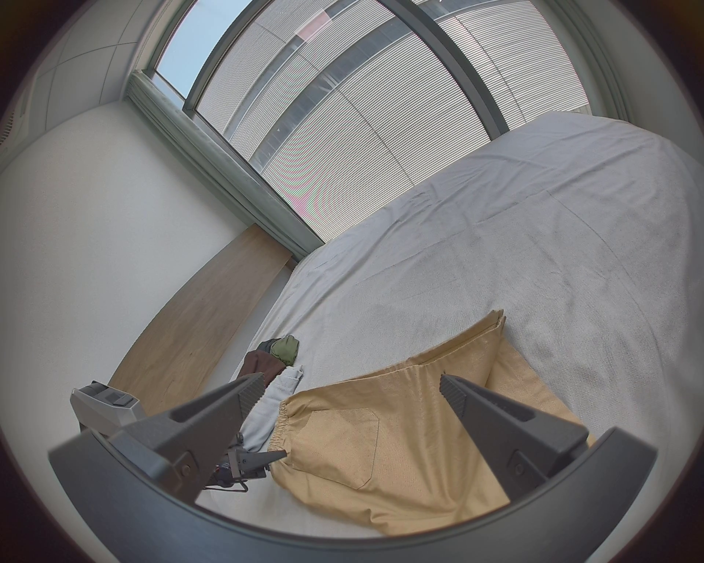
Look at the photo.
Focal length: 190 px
- How far off is pixel <313, 326> from whoever took this picture in centimeters? Round it.
- 61 cm
- Between pixel <233, 241> and pixel <465, 321>, which is further from where the shot was taken?
- pixel <233, 241>
- Distance between pixel <367, 279> and pixel <412, 409> please
I need it in centimeters. Round it.
- 40 cm
- For this image, determine the depth of pixel <507, 339>. I need it in centimeters. Round it.
- 20 cm
- How far are pixel <465, 321> and pixel <233, 241> from each other in centimeters? Round it.
- 137 cm
- For this image, determine the depth of pixel <367, 279>. I need it in centimeters. Round it.
- 58 cm
- What distance separates pixel <395, 426> from the camera in centimeters? Round it.
- 23 cm
